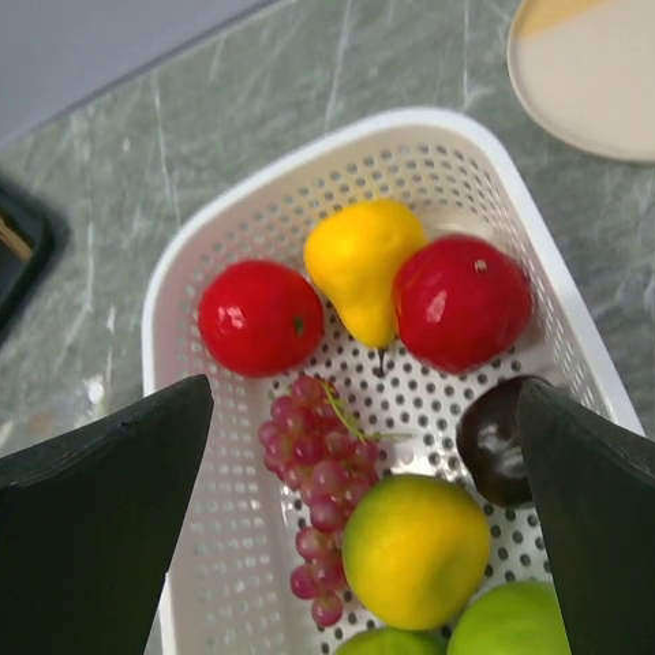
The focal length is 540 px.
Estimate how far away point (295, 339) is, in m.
0.33
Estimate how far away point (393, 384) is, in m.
0.35
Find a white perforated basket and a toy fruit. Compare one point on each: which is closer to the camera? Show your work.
White perforated basket: pixel (450, 169), depth ≈ 32.2 cm
Toy fruit: pixel (416, 547), depth ≈ 24.3 cm
Compare the depths: 24.3 < 32.2
Answer: toy fruit
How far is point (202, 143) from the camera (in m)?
0.50
